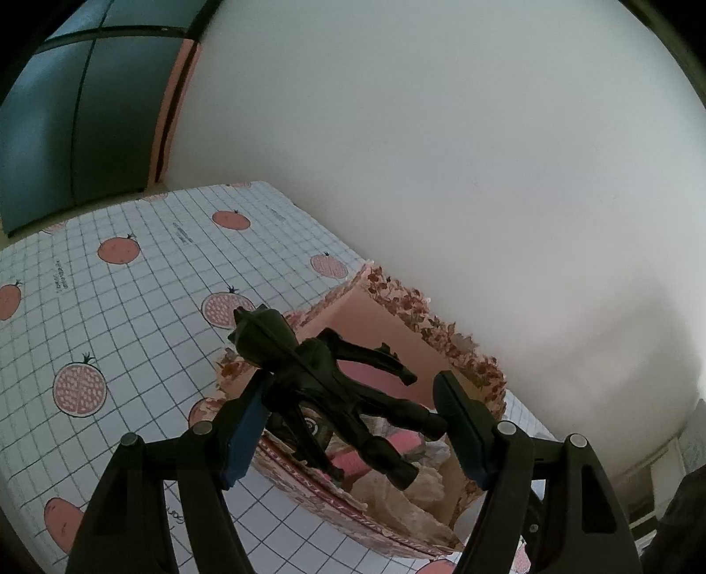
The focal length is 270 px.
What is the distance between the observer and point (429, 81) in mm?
398

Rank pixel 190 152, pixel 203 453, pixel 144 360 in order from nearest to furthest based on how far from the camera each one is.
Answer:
pixel 203 453, pixel 144 360, pixel 190 152

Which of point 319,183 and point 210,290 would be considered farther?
point 319,183

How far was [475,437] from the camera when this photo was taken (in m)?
0.07

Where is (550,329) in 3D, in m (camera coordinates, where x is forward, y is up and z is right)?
(0.450, -0.053, 0.412)

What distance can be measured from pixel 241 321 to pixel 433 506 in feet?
0.84

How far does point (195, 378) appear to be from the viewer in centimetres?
23.8

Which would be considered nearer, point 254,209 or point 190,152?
point 254,209

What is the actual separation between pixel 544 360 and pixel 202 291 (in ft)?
2.13

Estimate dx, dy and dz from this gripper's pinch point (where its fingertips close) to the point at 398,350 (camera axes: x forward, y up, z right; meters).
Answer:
(0.223, -0.027, 0.062)

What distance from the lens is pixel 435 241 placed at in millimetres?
527

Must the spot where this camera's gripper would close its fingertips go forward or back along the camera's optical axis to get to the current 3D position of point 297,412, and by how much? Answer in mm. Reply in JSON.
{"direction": "back", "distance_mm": 31}

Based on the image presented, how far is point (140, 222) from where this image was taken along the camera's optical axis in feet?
1.08

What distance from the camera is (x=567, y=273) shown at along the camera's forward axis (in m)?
0.40

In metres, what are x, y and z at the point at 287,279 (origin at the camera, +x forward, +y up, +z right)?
(0.408, 0.037, -0.099)

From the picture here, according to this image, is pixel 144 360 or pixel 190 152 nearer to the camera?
pixel 144 360

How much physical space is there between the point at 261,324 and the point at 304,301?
11.50 inches

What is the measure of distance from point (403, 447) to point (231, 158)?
0.93 m

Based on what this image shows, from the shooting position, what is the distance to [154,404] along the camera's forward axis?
195 millimetres

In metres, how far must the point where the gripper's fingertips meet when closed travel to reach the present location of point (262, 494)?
0.17

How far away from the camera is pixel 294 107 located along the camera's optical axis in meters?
0.57

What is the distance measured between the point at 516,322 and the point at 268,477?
520 mm

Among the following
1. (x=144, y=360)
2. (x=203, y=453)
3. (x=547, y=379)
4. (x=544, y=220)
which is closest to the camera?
(x=203, y=453)

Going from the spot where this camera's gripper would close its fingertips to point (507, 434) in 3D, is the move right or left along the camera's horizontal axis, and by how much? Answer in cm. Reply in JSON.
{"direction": "right", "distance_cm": 4.7}

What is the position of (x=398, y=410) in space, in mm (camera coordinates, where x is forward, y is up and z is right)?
(93, -39, 17)

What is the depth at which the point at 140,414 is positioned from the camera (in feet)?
0.59

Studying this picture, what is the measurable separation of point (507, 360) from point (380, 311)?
374 mm
